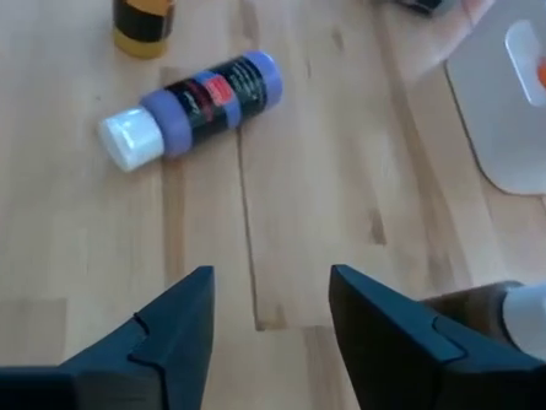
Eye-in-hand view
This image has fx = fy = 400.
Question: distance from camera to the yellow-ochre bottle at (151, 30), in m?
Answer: I'd say 0.216 m.

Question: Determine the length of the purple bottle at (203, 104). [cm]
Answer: Best guess, 10.1 cm.

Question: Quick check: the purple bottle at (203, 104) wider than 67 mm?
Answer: no

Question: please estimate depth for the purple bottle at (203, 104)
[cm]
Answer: Close to 19.7 cm.

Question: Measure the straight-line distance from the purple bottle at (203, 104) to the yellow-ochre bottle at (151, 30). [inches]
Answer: They're about 2.3 in apart.

